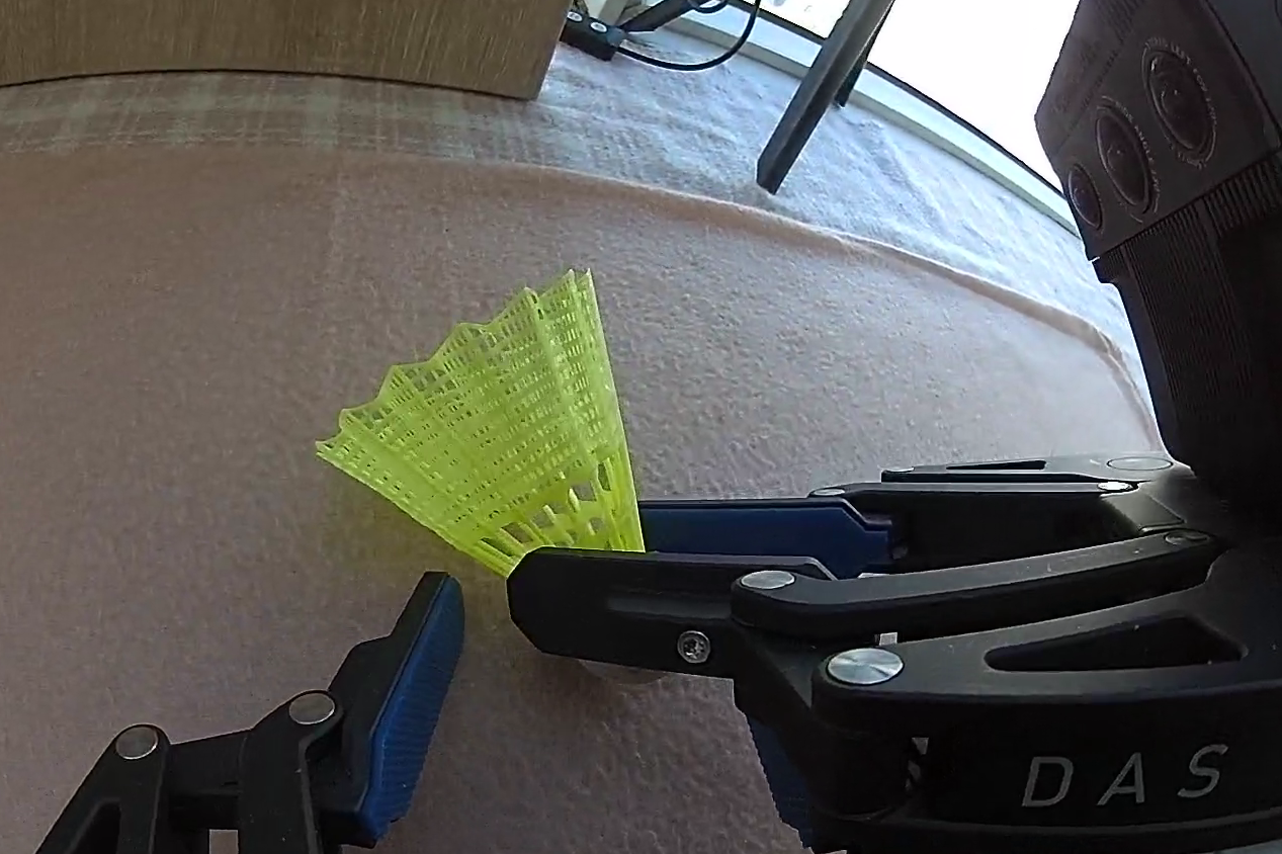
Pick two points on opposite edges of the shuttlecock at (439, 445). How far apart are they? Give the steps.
Real size ≈ 5.6 cm
Endpoints: (337, 468), (620, 406)
Apparent size = √((620 − 337)² + (468 − 406)²) = 290 px
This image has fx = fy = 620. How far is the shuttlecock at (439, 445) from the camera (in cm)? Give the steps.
Depth = focal length × real size ÷ apparent size = 620 × 5.6 ÷ 290 = 12.0 cm
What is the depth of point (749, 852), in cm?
11.5
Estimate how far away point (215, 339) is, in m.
0.127
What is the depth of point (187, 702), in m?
0.090
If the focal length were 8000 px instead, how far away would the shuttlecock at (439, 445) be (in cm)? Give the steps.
Depth = focal length × real size ÷ apparent size = 8000 × 5.6 ÷ 290 = 154.5 cm
